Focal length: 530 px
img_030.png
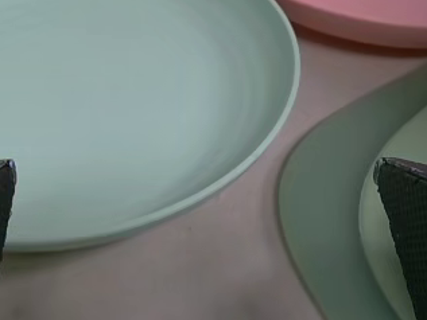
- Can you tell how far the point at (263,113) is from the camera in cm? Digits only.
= 20.8
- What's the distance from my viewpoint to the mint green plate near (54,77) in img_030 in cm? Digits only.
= 22.7
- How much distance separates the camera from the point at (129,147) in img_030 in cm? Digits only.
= 20.4
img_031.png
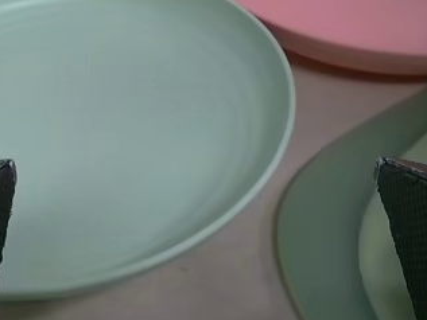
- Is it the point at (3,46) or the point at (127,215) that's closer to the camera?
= point at (127,215)
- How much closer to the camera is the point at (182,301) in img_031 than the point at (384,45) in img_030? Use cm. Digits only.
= 7.6
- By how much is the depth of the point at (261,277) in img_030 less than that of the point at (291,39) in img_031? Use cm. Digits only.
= 7.3
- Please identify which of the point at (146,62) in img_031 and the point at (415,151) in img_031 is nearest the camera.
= point at (415,151) in img_031
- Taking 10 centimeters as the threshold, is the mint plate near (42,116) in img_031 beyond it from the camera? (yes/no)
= yes
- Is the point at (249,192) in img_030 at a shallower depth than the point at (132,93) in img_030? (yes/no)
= yes
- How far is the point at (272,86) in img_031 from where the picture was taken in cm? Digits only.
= 22.4
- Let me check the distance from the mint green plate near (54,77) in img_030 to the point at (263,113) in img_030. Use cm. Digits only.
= 9.3
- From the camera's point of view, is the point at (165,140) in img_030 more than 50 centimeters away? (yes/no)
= no
